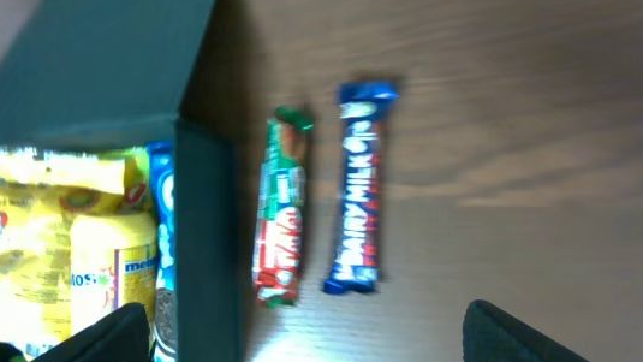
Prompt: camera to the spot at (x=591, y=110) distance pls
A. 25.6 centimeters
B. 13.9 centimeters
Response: A. 25.6 centimeters

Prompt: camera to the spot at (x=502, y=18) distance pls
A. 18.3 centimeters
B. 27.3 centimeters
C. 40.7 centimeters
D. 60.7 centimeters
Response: B. 27.3 centimeters

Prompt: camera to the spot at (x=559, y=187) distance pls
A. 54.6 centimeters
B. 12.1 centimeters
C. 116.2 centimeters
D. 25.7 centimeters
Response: D. 25.7 centimeters

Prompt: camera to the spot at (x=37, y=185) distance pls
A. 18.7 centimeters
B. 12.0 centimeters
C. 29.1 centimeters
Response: C. 29.1 centimeters

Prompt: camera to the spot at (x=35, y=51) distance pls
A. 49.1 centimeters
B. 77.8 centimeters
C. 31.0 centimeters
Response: C. 31.0 centimeters

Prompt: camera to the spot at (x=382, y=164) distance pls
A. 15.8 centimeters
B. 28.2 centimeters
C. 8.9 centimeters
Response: B. 28.2 centimeters

